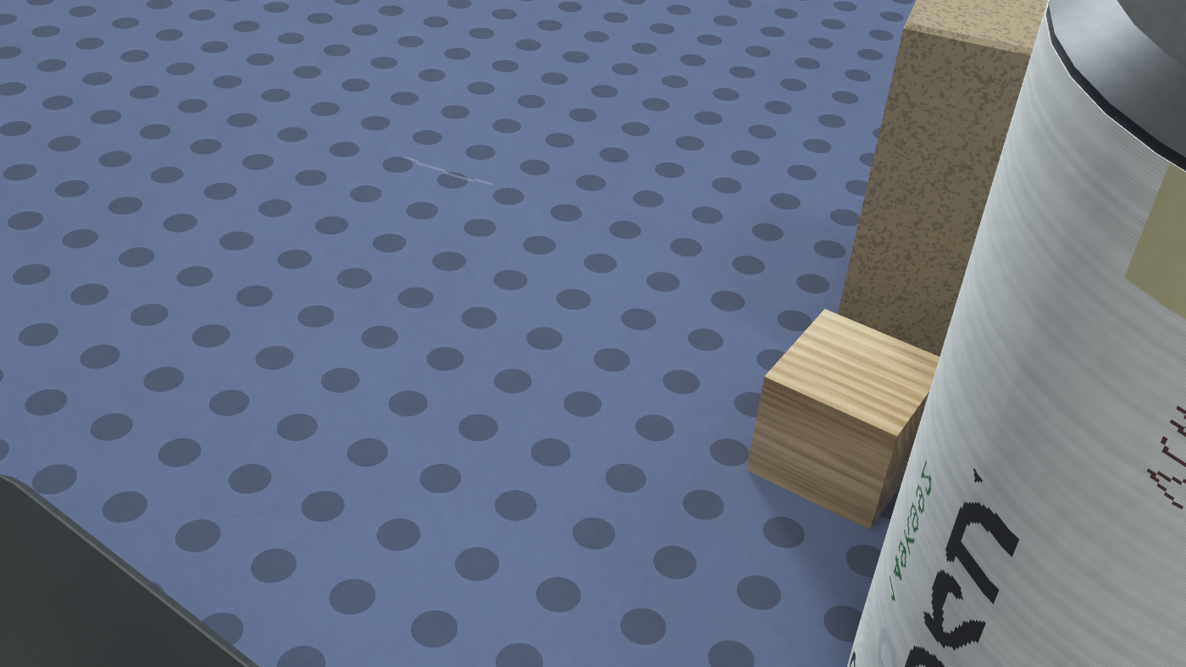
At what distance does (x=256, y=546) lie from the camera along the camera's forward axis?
20.0cm

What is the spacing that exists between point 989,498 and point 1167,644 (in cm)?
2.1

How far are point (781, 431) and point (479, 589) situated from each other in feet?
0.184

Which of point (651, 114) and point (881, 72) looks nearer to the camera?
point (651, 114)

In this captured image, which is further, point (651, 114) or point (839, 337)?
point (651, 114)

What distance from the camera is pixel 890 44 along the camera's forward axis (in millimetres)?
356

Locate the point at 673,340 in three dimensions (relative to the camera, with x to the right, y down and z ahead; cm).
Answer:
(1.6, 0.1, 24.7)

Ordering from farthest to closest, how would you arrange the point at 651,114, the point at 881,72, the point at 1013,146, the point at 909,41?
the point at 881,72 → the point at 651,114 → the point at 909,41 → the point at 1013,146

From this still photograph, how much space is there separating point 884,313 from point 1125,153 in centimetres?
12.6

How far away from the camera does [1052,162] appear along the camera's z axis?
4.48 inches

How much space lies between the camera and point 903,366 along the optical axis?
211 millimetres

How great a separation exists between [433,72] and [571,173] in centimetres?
5.8

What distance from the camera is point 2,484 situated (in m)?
0.196

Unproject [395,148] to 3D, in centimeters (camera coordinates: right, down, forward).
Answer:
(-4.6, -4.3, 29.6)

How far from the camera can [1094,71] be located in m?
0.108

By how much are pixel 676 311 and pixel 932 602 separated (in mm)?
117

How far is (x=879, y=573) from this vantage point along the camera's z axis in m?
0.166

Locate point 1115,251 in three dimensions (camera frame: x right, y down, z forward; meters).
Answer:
(0.044, -0.007, 0.107)

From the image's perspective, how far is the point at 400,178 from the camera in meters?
0.286

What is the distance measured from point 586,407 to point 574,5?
171mm

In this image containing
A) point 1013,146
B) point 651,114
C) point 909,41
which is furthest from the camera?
point 651,114

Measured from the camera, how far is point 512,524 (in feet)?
0.678

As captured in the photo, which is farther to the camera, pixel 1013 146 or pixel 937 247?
pixel 937 247
